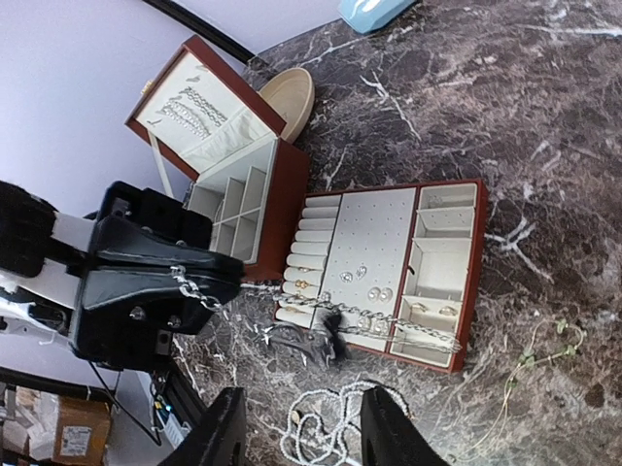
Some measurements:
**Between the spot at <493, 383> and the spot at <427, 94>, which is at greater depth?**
the spot at <427, 94>

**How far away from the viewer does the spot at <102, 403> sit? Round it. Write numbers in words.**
twenty-nine inches

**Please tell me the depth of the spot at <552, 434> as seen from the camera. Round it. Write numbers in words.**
six inches

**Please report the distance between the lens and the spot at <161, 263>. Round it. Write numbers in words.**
five inches

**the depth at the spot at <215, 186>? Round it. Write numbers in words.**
twenty-two inches

